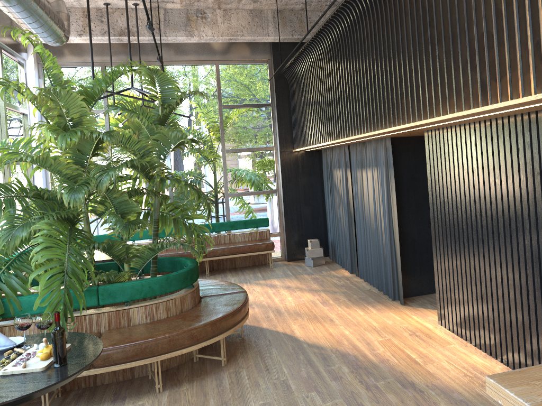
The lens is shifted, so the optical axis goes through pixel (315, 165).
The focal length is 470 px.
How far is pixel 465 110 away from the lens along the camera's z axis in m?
3.26

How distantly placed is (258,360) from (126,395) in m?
1.12

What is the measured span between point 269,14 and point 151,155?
13.1ft

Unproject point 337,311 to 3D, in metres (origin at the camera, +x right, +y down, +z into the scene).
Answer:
(0.26, 1.73, 5.57)

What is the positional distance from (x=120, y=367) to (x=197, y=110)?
5.56 metres

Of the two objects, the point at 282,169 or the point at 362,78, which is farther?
the point at 282,169

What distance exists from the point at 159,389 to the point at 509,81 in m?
3.55

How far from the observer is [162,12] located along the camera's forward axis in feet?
24.8

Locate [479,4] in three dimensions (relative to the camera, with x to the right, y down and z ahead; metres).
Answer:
(1.07, -1.05, 3.07)

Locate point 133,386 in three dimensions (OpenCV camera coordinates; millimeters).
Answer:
(-1539, 1870, 3967)

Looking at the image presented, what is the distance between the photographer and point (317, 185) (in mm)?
8836

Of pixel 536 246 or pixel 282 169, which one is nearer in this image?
pixel 536 246

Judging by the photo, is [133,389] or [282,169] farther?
[282,169]

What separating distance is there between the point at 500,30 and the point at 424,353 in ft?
9.35

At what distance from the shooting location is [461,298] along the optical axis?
14.5 feet

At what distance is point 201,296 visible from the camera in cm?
492

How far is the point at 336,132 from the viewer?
244 inches

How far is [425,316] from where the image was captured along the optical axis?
5.16m

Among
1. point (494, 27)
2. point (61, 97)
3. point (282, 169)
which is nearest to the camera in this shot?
point (494, 27)

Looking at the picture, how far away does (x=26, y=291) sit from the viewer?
3.97 m

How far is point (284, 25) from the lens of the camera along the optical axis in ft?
26.4

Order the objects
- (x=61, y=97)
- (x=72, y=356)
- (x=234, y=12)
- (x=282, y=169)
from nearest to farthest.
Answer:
(x=72, y=356) → (x=61, y=97) → (x=234, y=12) → (x=282, y=169)

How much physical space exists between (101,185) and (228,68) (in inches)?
194
